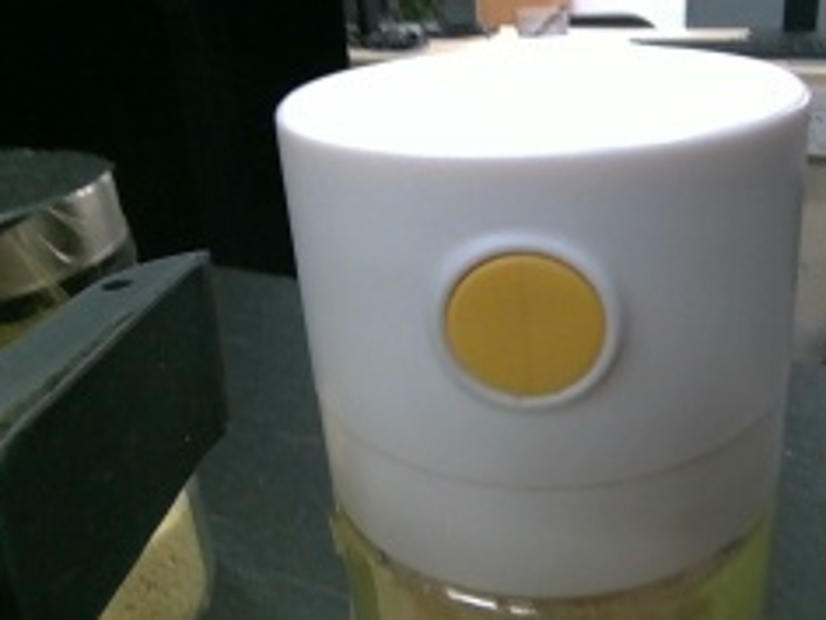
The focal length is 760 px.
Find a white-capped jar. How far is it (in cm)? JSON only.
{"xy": [544, 373], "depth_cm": 6.7}
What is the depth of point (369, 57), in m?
1.695
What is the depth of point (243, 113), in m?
1.433
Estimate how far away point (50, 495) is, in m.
0.062
